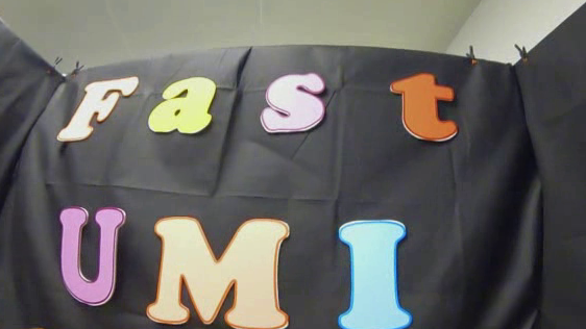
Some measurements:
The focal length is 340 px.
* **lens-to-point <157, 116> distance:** 39.9 inches.
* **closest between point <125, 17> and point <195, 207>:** Point <195, 207>.
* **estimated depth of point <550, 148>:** 29.0 inches.
